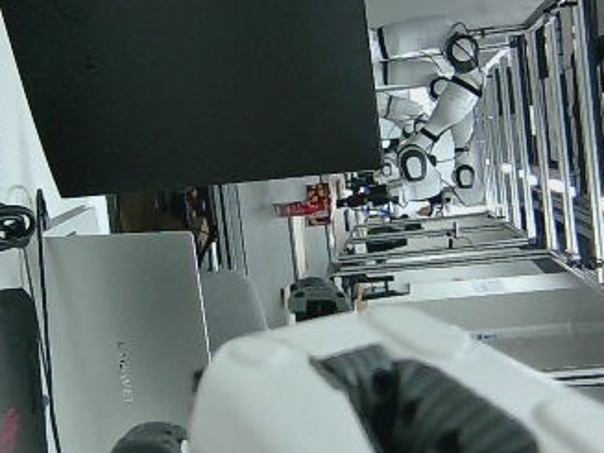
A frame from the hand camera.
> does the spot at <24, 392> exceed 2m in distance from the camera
no
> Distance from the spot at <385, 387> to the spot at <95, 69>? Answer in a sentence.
The spot at <95, 69> and the spot at <385, 387> sit about 0.739m from each other.
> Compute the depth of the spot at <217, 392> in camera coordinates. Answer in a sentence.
As far as I can tell, the spot at <217, 392> is 0.100m from the camera.
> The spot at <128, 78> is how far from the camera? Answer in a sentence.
The range from the camera to the spot at <128, 78> is 0.788m.
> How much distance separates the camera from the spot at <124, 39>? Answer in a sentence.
From where the picture was taken, the spot at <124, 39> is about 0.770m away.
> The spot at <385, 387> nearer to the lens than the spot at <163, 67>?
yes
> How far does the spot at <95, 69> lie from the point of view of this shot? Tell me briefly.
The spot at <95, 69> lies at roughly 0.792m from the camera.
